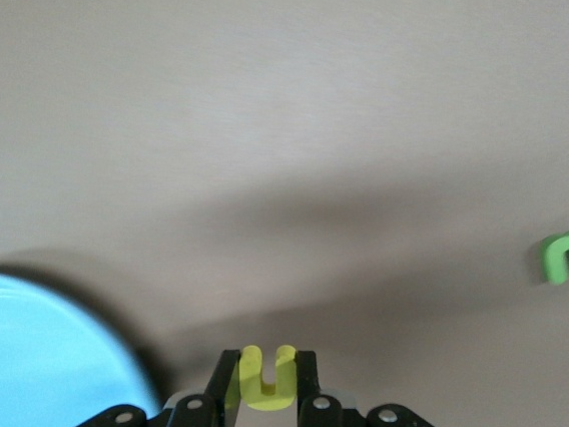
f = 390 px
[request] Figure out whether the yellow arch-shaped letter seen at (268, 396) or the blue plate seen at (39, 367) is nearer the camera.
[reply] yellow arch-shaped letter
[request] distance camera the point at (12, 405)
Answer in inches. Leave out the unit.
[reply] 8.9
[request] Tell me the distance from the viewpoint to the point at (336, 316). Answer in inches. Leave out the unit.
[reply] 8.4
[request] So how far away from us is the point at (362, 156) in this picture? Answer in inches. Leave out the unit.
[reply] 7.9
